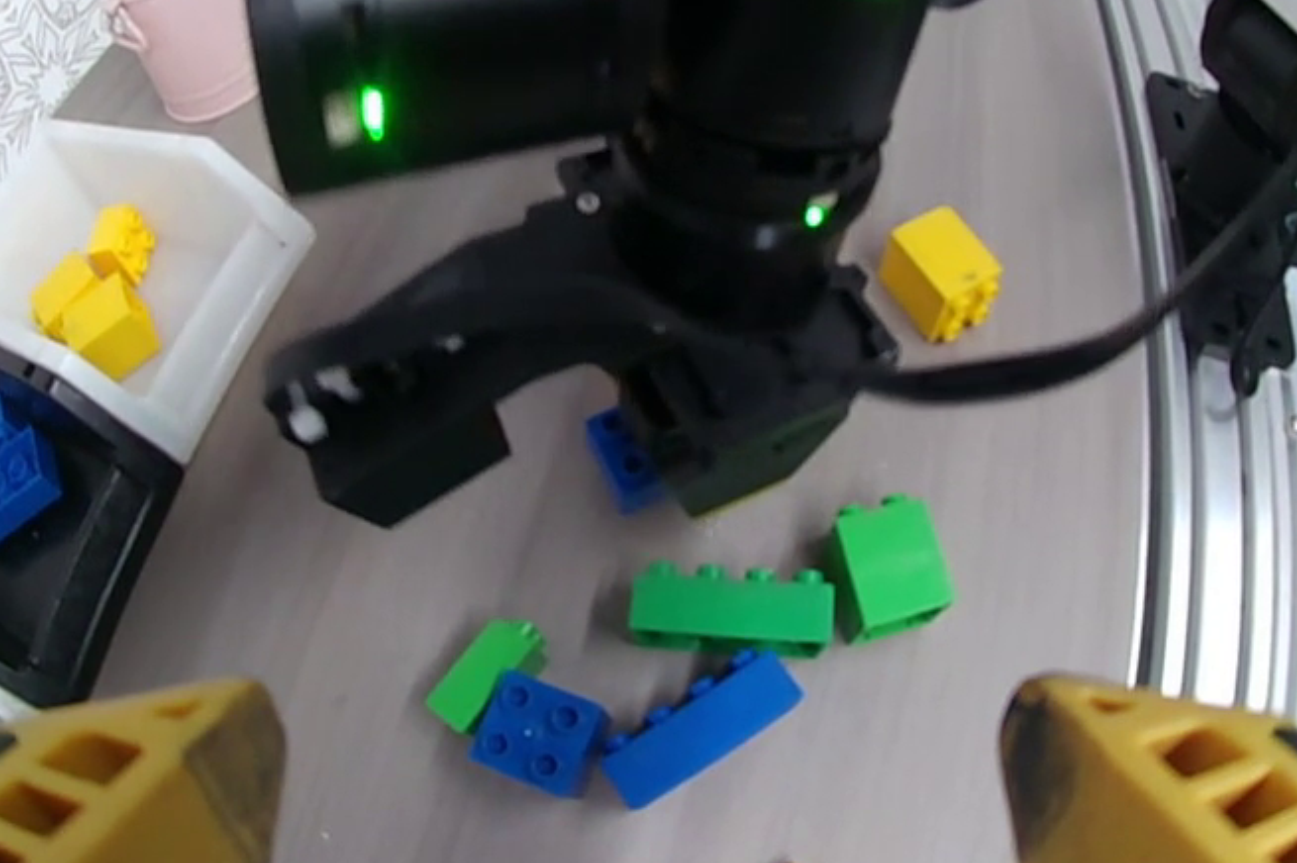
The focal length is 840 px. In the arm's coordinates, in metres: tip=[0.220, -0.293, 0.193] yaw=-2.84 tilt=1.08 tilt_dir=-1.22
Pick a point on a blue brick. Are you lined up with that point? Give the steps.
Blue brick: at (721, 715)
Going straight down, the gripper lands at: (679, 800)
Error right in the picture ~ 0.013 m
Error up in the picture ~ 0.025 m
Picture right, in the arm's axes = (cos(yaw), sin(yaw)) = (cos(-2.84), sin(-2.84)) = (-0.955, -0.297)
Picture up, in the arm's axes = (-sin(yaw), cos(yaw)) = (0.297, -0.955)
Move = error right * picture right + error up * picture up = 0.013 * (-0.955, -0.297) + 0.025 * (0.297, -0.955) = (-0.005, -0.028) m
New position = tip + move = (0.220, -0.293) + (-0.005, -0.028) = (0.215, -0.321) m
Distance to move = sqrt((-0.005)**2 + (-0.028)**2) = 0.028 m
Lined up (within 0.02 m)? 0.028 >= 0.02, so no
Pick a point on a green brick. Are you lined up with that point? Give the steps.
Green brick: at (709, 610)
Going straight down, the gripper lands at: (679, 800)
Error right in the picture ~ 0.011 m
Error up in the picture ~ 0.059 m
Picture right, in the arm's axes = (cos(yaw), sin(yaw)) = (cos(-2.84), sin(-2.84)) = (-0.955, -0.297)
Picture up, in the arm's axes = (-sin(yaw), cos(yaw)) = (0.297, -0.955)
Move = error right * picture right + error up * picture up = 0.011 * (-0.955, -0.297) + 0.059 * (0.297, -0.955) = (0.007, -0.060) m
New position = tip + move = (0.220, -0.293) + (0.007, -0.060) = (0.227, -0.353) m
Distance to move = sqrt(0.007**2 + (-0.060)**2) = 0.060 m
Lined up (within 0.02 m)? 0.060 >= 0.02, so no
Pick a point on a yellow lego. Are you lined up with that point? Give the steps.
Yellow lego: at (941, 272)
Going straight down, the gripper lands at: (679, 800)
Error right in the picture ~ 0.110 m
Error up in the picture ~ 0.184 m
Picture right, in the arm's axes = (cos(yaw), sin(yaw)) = (cos(-2.84), sin(-2.84)) = (-0.955, -0.297)
Picture up, in the arm's axes = (-sin(yaw), cos(yaw)) = (0.297, -0.955)
Move = error right * picture right + error up * picture up = 0.110 * (-0.955, -0.297) + 0.184 * (0.297, -0.955) = (-0.050, -0.208) m
New position = tip + move = (0.220, -0.293) + (-0.050, -0.208) = (0.170, -0.501) m
Distance to move = sqrt((-0.050)**2 + (-0.208)**2) = 0.214 m
Lined up (within 0.02 m)? 0.214 >= 0.02, so no
